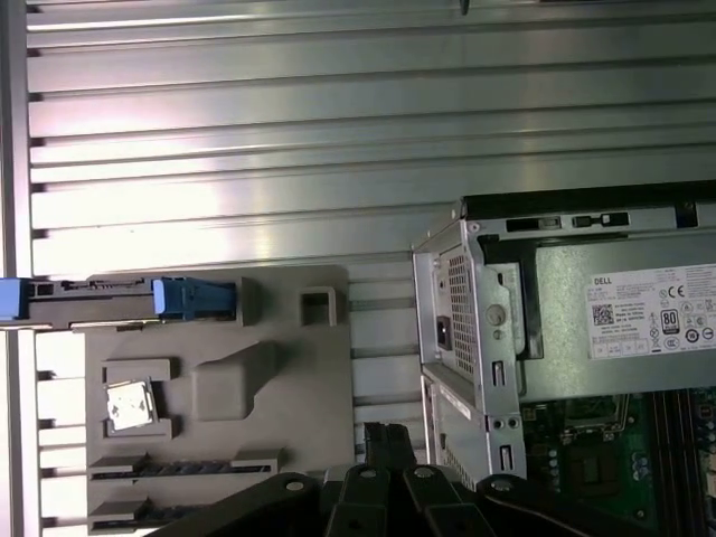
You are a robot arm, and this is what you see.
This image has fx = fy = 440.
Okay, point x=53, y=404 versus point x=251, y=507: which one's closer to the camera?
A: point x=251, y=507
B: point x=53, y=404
A
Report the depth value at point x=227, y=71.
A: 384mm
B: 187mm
A
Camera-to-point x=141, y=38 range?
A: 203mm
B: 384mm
B
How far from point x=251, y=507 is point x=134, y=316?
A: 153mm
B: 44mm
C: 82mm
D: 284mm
A
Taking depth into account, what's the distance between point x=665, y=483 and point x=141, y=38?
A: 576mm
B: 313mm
A
